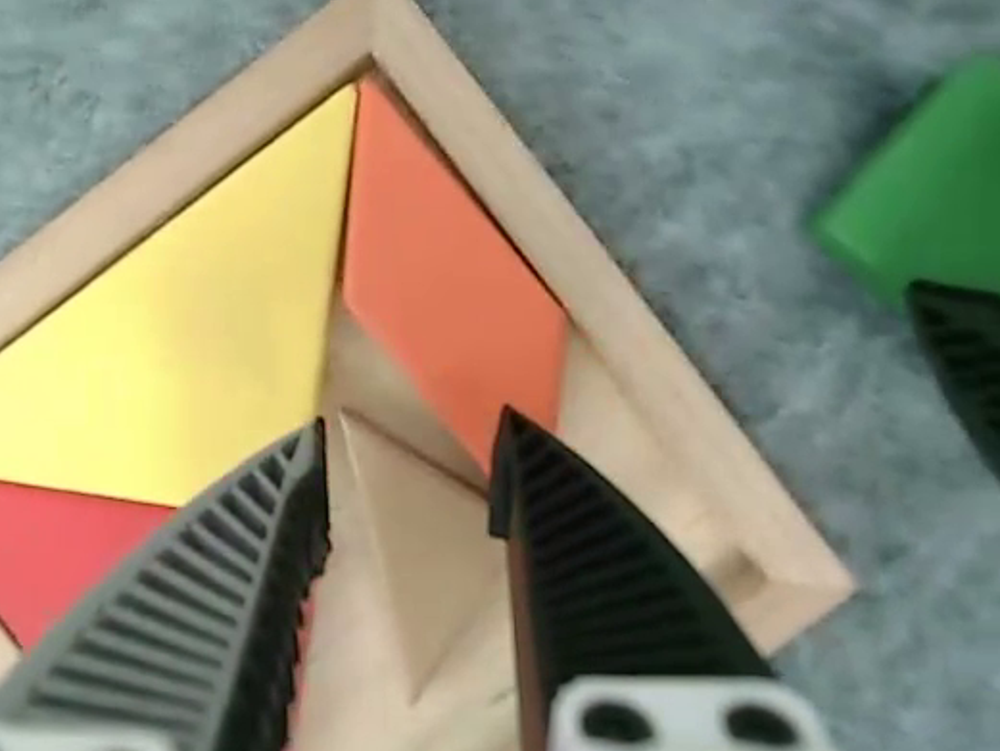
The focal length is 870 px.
Packing a shelf left to right in the order shown in the photo, does the orange parallelogram go in before or after the yellow triangle at pixel (175, 339)?
After
Scanning the picture right to left like Arabic text, which would you reach first, the orange parallelogram or the yellow triangle at pixel (175, 339)?
The orange parallelogram
To make the red triangle at pixel (20, 540) bump the pale wooden triangle at pixel (411, 559) by a sideways shove, should the shove go rightward or leftward, as the camera sees it?
Rightward
